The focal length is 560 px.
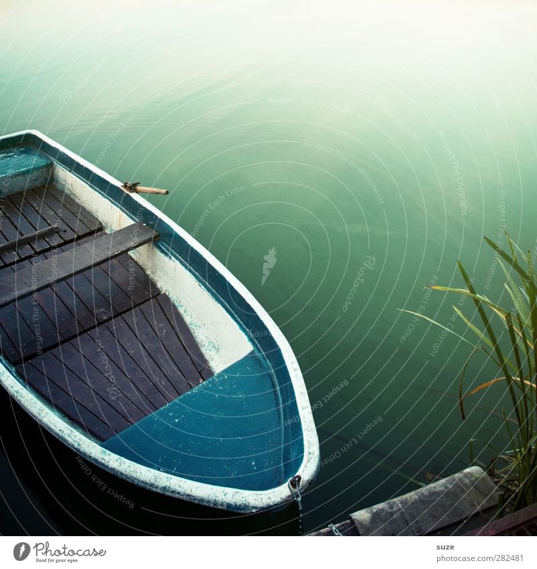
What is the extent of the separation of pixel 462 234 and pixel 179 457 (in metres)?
3.16

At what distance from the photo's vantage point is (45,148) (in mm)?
4281

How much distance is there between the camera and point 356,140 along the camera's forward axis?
5.86 metres

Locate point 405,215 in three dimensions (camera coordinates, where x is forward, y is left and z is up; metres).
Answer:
(4.84, -1.18, 0.59)

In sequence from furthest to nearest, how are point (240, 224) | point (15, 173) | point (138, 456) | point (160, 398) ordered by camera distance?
point (240, 224), point (15, 173), point (160, 398), point (138, 456)

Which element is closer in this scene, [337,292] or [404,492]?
[404,492]

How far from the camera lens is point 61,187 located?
4145 mm

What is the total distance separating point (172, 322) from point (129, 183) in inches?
37.3

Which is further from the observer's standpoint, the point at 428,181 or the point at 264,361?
the point at 428,181

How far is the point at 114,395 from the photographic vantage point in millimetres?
2816

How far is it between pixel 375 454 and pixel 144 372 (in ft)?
4.30

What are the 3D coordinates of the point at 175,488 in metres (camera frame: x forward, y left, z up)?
(2.15, 0.35, -0.78)

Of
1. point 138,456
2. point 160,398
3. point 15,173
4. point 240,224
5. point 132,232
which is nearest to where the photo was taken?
point 138,456

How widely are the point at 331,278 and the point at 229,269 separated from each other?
2.53 ft

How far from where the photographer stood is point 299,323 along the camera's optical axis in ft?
12.5

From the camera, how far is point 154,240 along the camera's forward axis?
11.2ft

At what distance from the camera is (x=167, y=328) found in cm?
319

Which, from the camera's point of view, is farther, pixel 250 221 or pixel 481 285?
pixel 250 221

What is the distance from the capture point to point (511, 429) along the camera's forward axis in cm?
311

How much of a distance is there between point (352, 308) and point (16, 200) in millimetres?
2524

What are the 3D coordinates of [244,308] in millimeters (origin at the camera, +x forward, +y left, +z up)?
(2902, 123, -125)

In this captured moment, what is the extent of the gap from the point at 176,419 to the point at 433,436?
1481 millimetres

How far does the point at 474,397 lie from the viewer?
10.7ft
